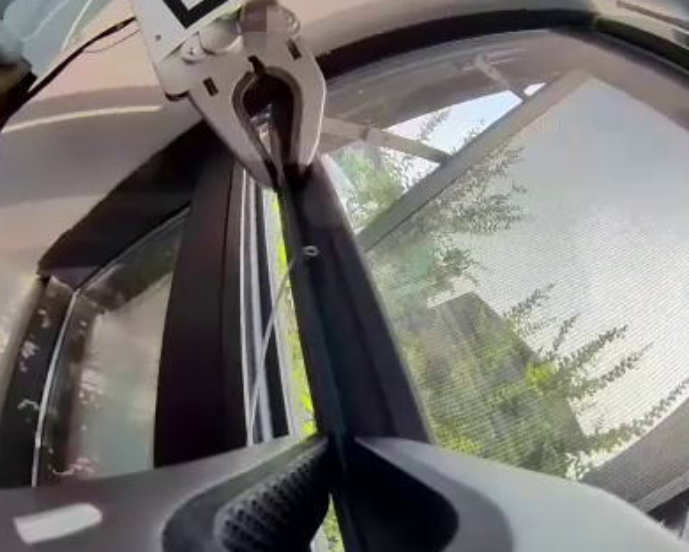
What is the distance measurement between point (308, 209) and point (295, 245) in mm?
26

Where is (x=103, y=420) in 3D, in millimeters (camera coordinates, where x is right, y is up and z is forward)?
(-667, -381, 518)

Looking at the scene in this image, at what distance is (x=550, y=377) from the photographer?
0.319 metres

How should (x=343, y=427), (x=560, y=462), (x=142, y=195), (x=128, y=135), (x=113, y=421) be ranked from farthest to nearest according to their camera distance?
(x=113, y=421) → (x=142, y=195) → (x=128, y=135) → (x=560, y=462) → (x=343, y=427)

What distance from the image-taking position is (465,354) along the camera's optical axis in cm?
42.1

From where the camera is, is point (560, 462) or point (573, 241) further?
point (573, 241)

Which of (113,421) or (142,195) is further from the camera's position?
(113,421)

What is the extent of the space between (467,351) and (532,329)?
112 millimetres

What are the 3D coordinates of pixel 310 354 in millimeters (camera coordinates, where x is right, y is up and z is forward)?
(-17, -38, 124)

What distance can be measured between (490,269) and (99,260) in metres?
0.841

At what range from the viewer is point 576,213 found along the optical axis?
0.367 m

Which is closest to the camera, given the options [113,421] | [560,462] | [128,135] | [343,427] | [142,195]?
[343,427]

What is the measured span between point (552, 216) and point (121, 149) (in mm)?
743

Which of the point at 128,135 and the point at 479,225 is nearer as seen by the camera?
the point at 128,135

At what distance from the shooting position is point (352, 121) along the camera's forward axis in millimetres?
451

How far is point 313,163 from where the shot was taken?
0.201 metres

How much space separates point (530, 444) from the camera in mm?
300

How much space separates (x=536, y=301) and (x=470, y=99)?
0.405 m

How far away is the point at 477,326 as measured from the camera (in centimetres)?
42.3

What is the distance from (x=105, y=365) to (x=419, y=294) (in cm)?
84.8

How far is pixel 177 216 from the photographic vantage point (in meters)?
0.495

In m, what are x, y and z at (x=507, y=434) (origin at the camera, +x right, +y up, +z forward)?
(0.249, -0.234, 0.326)

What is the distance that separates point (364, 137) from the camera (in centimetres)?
47.0
